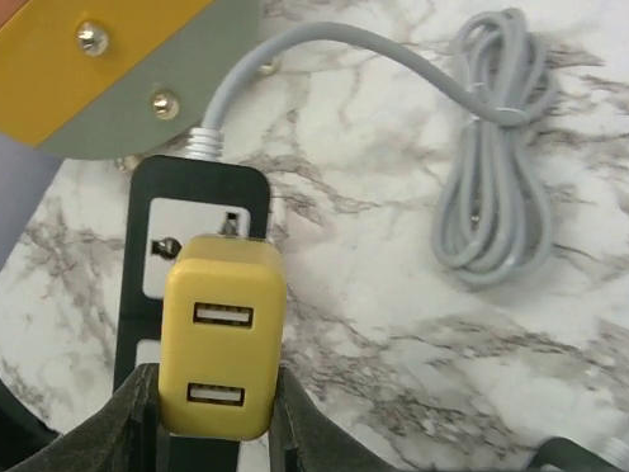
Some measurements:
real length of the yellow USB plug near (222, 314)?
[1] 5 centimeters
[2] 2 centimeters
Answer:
1
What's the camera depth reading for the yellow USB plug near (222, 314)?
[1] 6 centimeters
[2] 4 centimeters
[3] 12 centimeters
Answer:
3
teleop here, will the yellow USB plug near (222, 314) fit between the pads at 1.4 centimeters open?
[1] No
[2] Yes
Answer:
1
